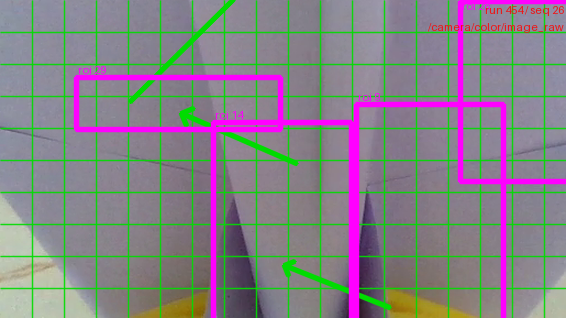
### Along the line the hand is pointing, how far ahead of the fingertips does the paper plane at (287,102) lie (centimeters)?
0.7 cm

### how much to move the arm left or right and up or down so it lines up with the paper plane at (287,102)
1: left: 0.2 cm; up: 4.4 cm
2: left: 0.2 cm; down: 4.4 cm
1

